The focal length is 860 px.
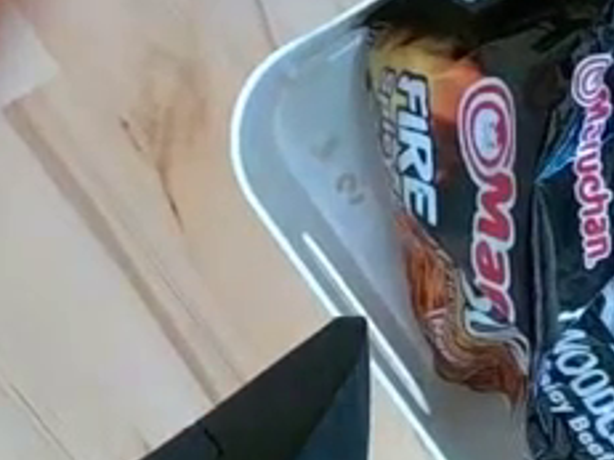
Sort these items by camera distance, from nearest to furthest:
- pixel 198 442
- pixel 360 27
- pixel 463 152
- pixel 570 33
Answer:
pixel 198 442
pixel 570 33
pixel 463 152
pixel 360 27

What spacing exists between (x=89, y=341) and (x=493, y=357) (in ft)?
0.44

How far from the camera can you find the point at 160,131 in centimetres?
27.0

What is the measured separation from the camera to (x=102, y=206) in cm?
27.4

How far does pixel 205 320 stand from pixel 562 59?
15.8cm

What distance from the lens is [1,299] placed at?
277 mm

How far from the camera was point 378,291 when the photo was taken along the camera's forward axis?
0.28 meters

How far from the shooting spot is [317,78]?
264 millimetres

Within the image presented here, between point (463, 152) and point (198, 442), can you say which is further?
point (463, 152)

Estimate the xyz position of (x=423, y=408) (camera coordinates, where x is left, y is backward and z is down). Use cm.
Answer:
(-3.1, -22.3, 4.6)

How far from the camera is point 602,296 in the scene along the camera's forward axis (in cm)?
17.2

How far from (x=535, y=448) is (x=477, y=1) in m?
0.10

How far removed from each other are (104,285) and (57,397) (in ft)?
0.13

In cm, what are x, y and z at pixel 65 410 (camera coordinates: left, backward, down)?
(7.5, -28.5, 5.7)

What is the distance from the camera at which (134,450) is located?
289 millimetres

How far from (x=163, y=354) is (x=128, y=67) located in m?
0.09

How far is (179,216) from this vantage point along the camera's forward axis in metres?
0.28

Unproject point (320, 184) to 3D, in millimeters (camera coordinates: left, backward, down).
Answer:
(-5, -271, -14)

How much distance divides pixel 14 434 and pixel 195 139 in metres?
0.11

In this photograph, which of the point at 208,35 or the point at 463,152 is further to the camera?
the point at 208,35

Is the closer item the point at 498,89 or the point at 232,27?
the point at 498,89

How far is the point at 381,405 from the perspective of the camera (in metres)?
0.29

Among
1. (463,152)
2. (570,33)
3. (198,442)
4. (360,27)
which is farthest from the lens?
(360,27)
